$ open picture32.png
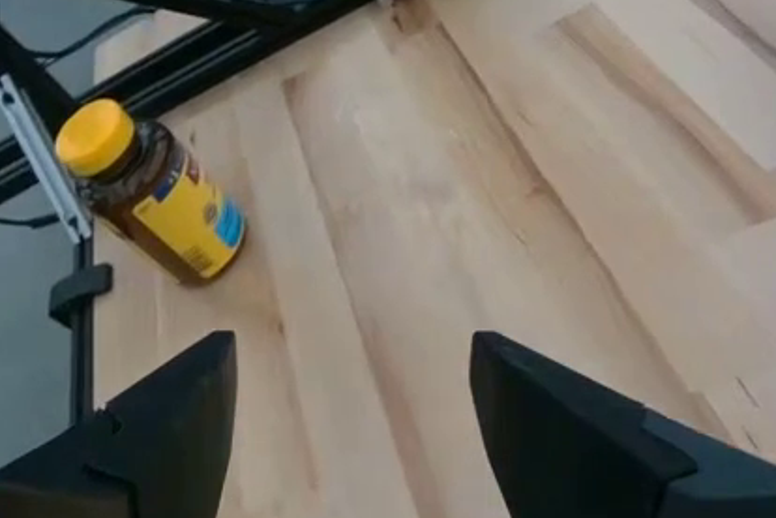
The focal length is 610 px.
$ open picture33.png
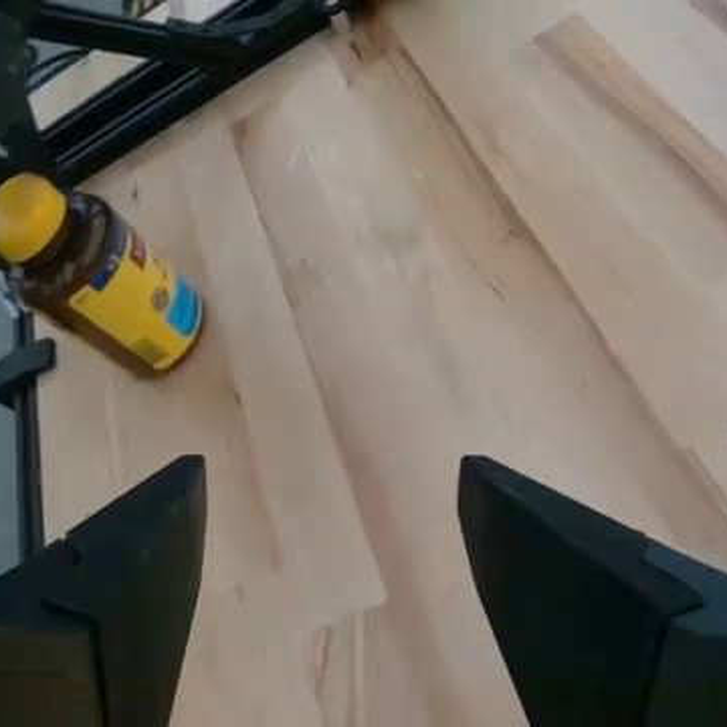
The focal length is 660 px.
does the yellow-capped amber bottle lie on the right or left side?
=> left
